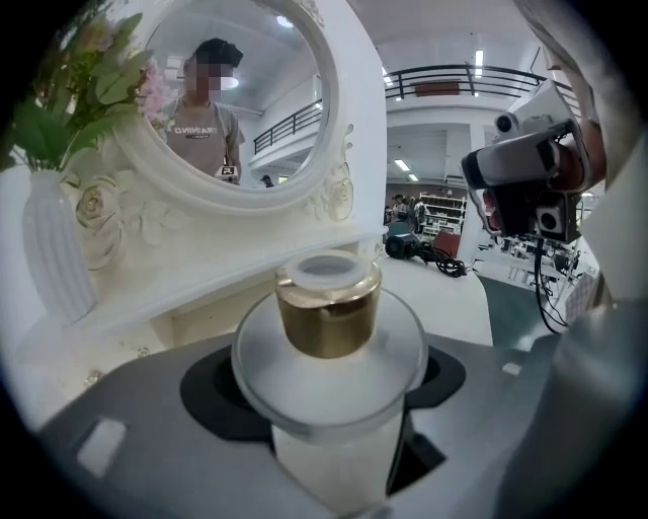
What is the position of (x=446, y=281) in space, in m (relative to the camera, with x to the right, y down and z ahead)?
(0.283, 0.061, 0.307)

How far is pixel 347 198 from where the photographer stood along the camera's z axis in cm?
45.0

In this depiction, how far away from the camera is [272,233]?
0.30 meters

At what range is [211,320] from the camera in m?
0.19

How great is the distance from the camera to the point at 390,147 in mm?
2930

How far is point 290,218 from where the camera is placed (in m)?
0.33

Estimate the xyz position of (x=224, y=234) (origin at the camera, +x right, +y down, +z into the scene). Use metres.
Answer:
(-0.167, -0.034, 0.225)

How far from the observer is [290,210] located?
316 millimetres

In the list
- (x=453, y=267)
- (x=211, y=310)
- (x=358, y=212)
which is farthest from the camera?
(x=358, y=212)

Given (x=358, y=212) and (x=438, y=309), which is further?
(x=358, y=212)

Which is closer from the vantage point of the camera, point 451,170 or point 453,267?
point 453,267

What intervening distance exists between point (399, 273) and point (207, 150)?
0.84 meters

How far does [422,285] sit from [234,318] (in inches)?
14.17

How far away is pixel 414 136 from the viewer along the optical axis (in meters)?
2.17

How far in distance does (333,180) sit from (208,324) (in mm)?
426

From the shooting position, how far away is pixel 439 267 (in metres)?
0.35

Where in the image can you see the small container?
[329,314]

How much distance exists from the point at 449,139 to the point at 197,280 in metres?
3.59
